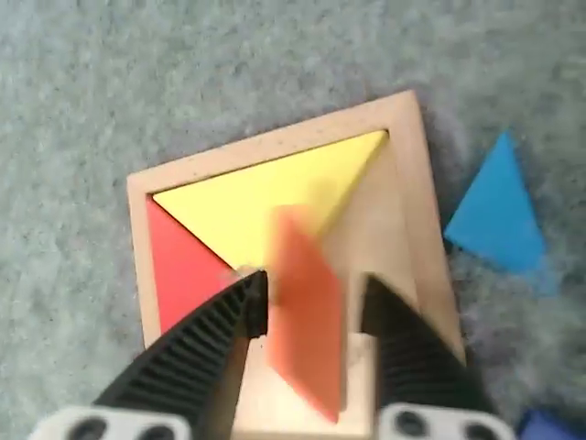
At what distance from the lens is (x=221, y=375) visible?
8.7 cm

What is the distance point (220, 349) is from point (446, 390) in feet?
0.158

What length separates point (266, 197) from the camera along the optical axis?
0.150 meters

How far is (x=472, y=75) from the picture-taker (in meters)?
0.127

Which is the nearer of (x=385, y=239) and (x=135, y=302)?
(x=385, y=239)

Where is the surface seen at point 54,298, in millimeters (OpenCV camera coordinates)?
(-118, 42, 211)

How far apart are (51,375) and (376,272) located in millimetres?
180

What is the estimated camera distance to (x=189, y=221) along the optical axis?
0.538ft

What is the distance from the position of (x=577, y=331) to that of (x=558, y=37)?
82mm

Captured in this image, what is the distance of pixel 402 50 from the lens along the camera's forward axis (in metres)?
0.136

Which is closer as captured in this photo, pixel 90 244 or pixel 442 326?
pixel 442 326

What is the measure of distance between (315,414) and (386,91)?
0.377 ft

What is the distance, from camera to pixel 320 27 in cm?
14.9

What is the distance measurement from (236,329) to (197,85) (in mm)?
110

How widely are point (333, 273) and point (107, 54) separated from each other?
147 mm

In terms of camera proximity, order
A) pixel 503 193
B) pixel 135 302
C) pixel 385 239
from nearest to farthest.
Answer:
pixel 503 193 < pixel 385 239 < pixel 135 302

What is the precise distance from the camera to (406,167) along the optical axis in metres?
0.129

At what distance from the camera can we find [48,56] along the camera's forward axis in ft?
0.700

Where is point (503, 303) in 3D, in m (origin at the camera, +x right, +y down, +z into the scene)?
(0.063, 0.026, 0.123)

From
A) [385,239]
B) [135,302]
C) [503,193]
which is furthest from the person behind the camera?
[135,302]

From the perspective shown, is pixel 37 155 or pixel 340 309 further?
pixel 37 155

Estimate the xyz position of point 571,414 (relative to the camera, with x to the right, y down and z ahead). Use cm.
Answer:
(7.9, 5.6, 11.5)

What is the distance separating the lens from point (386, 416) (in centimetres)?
7.6
